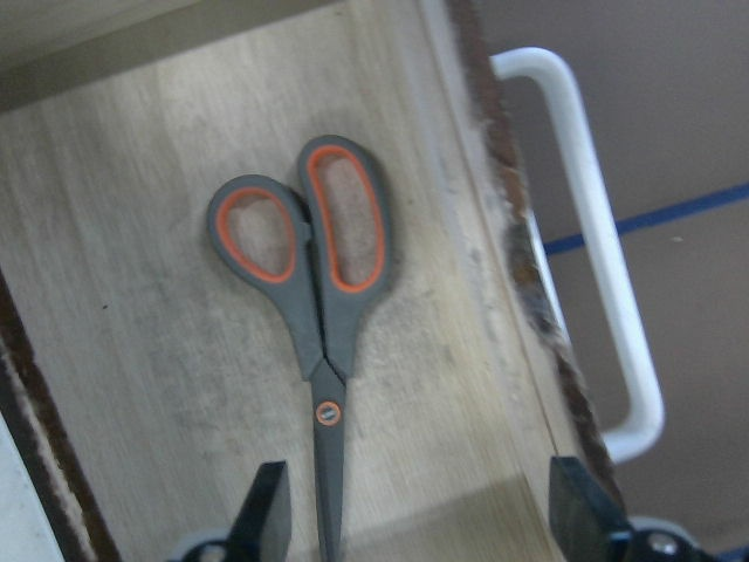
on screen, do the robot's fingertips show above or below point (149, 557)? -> In the frame, the robot's fingertips are above point (149, 557).
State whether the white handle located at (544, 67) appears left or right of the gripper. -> The side of the gripper that the white handle located at (544, 67) is on is the right.
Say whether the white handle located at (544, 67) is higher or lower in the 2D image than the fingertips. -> The white handle located at (544, 67) is higher in the 2D image.
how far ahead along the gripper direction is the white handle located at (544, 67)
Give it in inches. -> Measured along the approach axis, the fingertips are short of the white handle located at (544, 67) by 2 inches.
